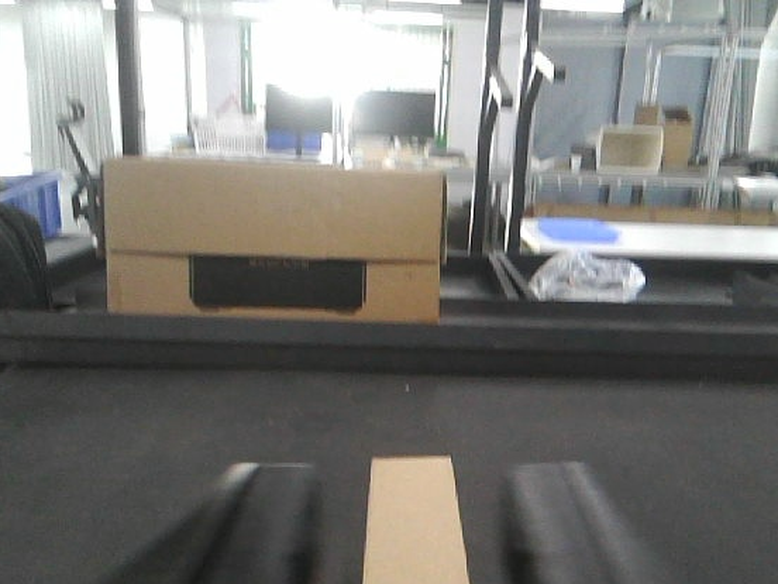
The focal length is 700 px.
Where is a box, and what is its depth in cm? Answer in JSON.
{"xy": [252, 239], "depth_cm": 97.4}
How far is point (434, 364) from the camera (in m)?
1.009
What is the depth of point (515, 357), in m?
1.013
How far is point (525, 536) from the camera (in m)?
0.083
